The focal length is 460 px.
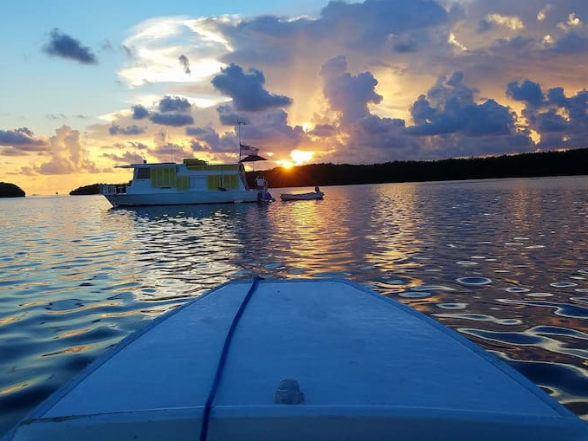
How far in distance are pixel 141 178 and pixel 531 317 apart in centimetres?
4009

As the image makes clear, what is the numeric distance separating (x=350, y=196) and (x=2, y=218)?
39.8 metres

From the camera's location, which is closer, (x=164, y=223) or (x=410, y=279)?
(x=410, y=279)

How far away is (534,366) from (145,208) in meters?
41.0

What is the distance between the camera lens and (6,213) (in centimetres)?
4726

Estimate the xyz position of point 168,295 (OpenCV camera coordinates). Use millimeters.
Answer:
(-2183, 1295, 8071)

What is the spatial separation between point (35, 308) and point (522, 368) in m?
7.03

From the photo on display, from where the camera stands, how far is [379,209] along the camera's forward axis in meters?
30.7

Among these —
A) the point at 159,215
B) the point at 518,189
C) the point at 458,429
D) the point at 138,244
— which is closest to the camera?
the point at 458,429

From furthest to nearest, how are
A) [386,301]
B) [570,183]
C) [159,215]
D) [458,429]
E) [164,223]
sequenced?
[570,183] → [159,215] → [164,223] → [386,301] → [458,429]

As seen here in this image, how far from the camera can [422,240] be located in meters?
14.0

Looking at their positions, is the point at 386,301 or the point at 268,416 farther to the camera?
the point at 386,301

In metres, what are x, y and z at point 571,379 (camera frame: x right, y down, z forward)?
(2.50, 1.43, 4.12)

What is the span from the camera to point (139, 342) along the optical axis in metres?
3.71

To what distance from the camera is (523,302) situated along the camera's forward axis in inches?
267

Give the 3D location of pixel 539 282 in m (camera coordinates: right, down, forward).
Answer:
(4.29, 1.09, 8.00)

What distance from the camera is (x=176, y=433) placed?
2117 mm

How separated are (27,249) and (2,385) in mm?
12413

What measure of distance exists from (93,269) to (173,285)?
3.34 meters

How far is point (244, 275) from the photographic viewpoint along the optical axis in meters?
9.88

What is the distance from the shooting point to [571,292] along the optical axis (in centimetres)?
726

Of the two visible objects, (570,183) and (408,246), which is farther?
(570,183)

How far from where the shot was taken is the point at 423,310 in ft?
21.3
